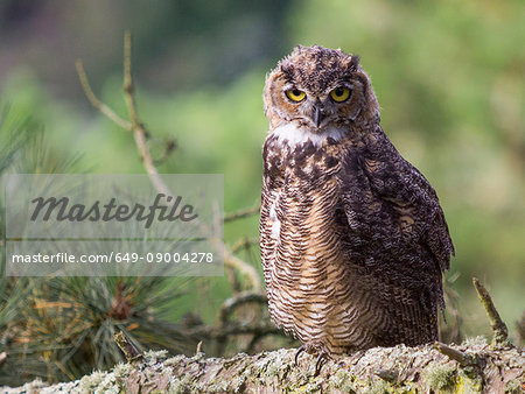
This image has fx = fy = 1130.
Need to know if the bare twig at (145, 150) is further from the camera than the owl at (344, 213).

yes

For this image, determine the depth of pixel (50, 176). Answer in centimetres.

Pixel (50, 176) sits about 167.8 centimetres away.

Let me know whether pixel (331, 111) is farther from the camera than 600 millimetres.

yes

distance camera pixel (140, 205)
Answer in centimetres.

159.0 centimetres or so.

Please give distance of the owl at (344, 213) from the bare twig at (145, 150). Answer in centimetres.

About 44.7 centimetres.

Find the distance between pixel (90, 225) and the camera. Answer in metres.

I'd estimate 1.605 metres.

